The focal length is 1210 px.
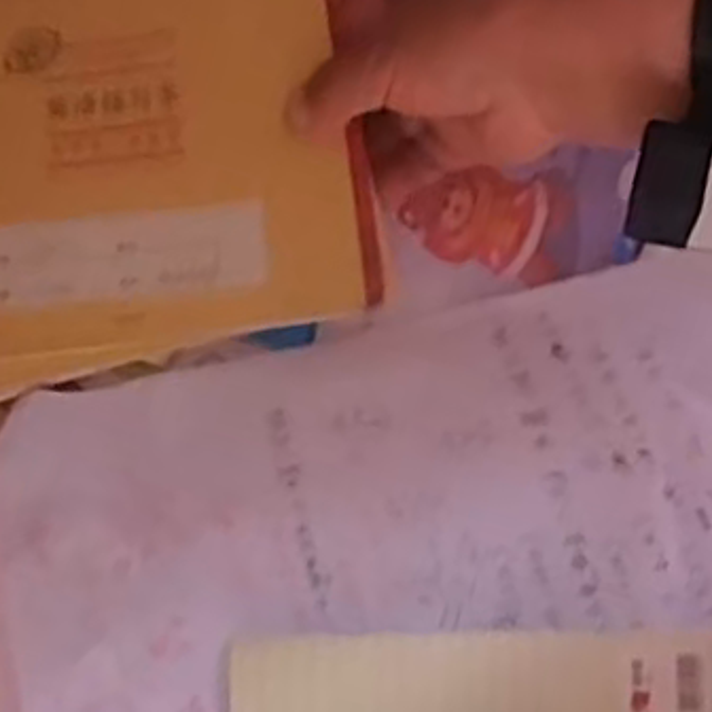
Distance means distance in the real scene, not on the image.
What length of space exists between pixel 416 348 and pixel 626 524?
106mm

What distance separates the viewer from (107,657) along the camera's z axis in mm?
439

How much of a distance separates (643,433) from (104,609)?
0.214 meters

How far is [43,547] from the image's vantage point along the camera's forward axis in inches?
17.57

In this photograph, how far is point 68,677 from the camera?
43.6 cm

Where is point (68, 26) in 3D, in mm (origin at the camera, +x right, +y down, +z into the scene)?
(-113, -130, 489)

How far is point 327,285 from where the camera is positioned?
0.452 meters

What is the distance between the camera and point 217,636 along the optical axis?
436 millimetres

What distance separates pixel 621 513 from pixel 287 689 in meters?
0.142

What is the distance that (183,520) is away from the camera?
0.447 meters

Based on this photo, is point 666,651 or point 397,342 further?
point 397,342

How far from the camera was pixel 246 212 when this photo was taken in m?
0.466

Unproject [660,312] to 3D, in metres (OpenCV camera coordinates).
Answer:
(0.122, -0.017, 0.486)

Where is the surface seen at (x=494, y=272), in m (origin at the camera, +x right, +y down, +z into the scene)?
(0.057, -0.034, 0.494)

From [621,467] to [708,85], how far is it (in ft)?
0.500

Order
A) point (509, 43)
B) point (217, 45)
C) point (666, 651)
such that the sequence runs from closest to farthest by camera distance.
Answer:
point (509, 43) < point (666, 651) < point (217, 45)

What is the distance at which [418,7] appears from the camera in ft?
1.359

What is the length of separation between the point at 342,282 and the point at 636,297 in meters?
0.124

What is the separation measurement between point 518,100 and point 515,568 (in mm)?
170

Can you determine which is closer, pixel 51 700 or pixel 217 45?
pixel 51 700

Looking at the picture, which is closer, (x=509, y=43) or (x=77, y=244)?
(x=509, y=43)

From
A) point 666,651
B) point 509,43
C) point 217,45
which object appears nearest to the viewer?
point 509,43

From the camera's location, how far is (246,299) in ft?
1.496
